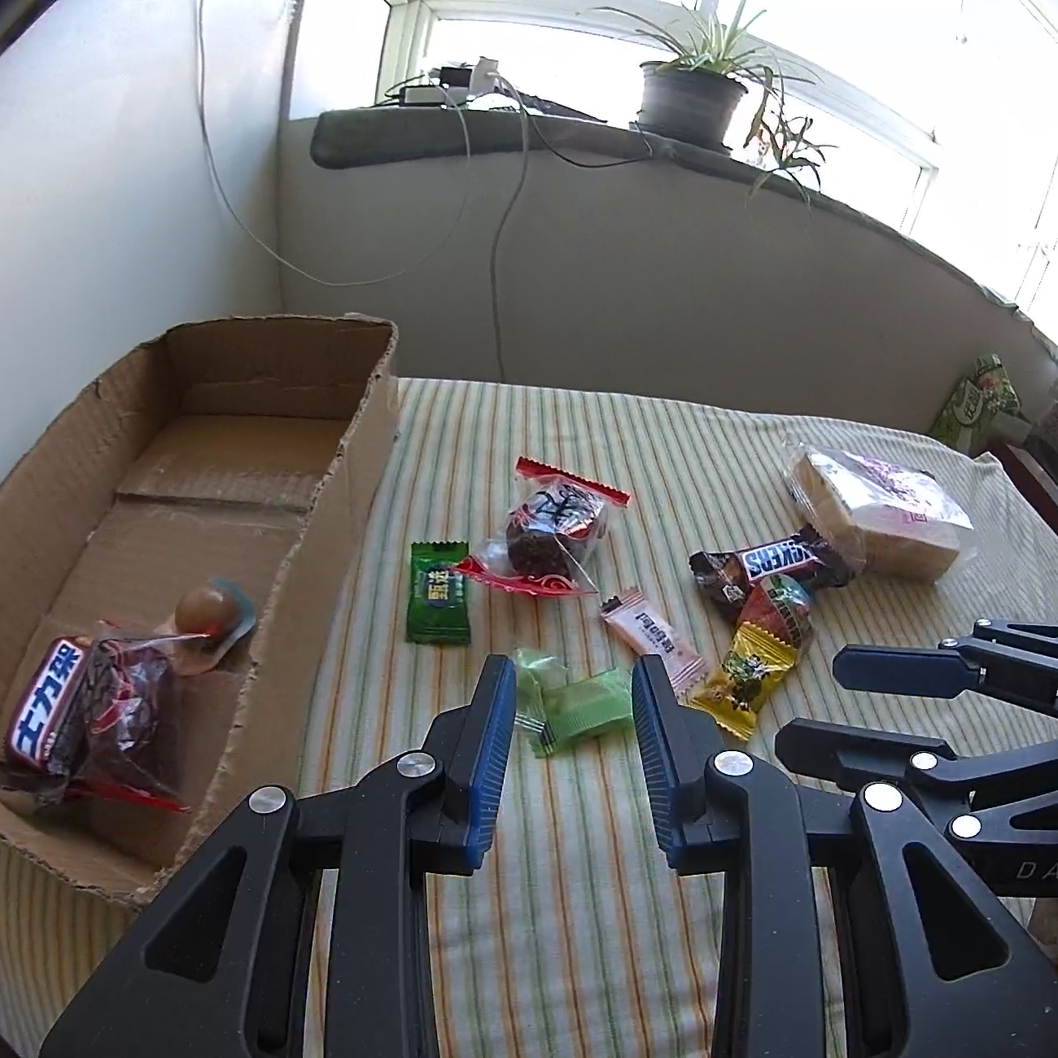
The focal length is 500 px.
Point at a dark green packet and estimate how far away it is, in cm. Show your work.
Location: (436, 604)
Edges: (410, 593), (465, 593)
Span in the image = 465 - 410 = 55 px
Actual span ~ 2.1 cm
Depth = focal length * actual span / span in the image = 500 * 2.1 / 55 = 19.1 cm
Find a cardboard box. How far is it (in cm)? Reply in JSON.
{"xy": [233, 446], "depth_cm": 22.3}
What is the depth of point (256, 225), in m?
0.40
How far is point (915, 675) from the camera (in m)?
0.15
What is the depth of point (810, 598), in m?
0.21
